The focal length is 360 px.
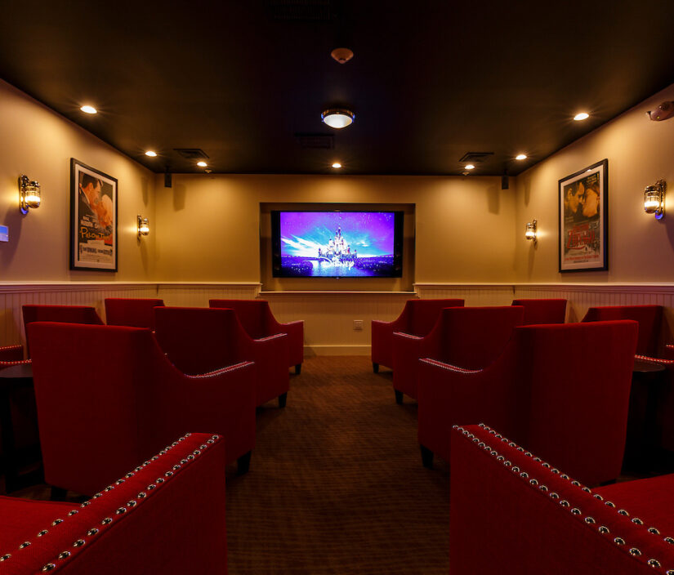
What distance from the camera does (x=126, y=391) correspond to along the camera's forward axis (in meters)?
1.35

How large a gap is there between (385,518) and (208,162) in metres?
5.09

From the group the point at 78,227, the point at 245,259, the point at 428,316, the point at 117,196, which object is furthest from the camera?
the point at 245,259

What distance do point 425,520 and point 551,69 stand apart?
3447mm

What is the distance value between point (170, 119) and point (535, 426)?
4258 mm

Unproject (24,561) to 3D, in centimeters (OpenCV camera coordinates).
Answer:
(-38, 33, 44)

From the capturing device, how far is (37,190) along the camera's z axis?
3.30 meters

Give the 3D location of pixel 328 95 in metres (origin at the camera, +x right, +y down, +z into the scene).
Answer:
(-0.08, -1.83, 3.42)

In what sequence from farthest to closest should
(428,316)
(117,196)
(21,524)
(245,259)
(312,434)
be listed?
(245,259) → (117,196) → (428,316) → (312,434) → (21,524)

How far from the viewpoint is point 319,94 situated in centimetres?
338

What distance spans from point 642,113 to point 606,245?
1.30 meters

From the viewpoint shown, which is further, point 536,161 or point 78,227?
point 536,161

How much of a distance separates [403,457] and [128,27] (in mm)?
3433

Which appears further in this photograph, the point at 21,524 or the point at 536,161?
the point at 536,161

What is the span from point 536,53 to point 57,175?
4.57 m

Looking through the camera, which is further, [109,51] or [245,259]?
[245,259]

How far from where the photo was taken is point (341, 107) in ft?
11.8

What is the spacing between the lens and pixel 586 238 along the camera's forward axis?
422cm

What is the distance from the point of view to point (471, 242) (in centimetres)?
588

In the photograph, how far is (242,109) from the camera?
3.65 meters

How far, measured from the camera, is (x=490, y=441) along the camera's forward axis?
0.83m

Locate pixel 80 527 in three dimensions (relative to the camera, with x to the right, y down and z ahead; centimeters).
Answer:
(-37, 34, 51)

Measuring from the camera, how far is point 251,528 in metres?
1.59
